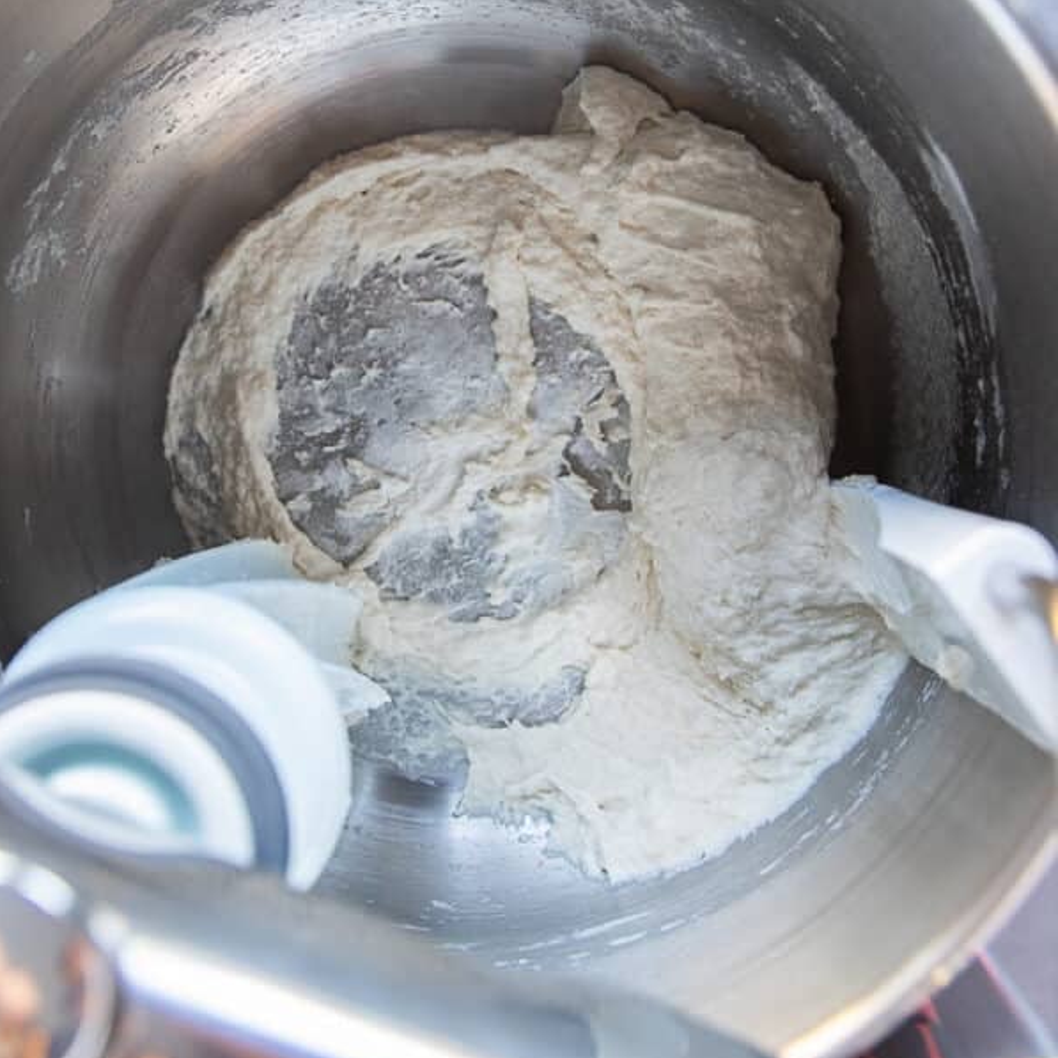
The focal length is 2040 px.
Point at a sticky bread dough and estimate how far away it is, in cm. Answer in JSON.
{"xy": [555, 465], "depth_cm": 50.9}
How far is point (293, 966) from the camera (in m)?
0.33
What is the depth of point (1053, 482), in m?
0.40
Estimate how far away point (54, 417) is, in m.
0.49
